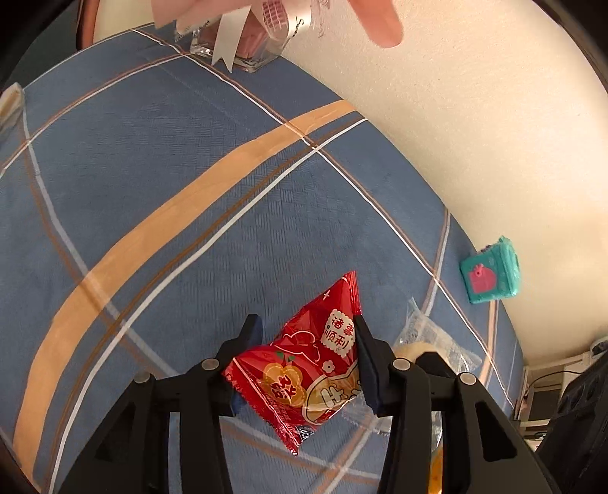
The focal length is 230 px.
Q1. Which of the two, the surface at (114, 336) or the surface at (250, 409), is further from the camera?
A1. the surface at (250, 409)

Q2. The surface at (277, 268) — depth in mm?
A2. 161 mm

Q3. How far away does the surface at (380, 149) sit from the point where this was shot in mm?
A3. 280 mm

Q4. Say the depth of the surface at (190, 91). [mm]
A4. 171 mm

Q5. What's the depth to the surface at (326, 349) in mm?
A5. 95 mm

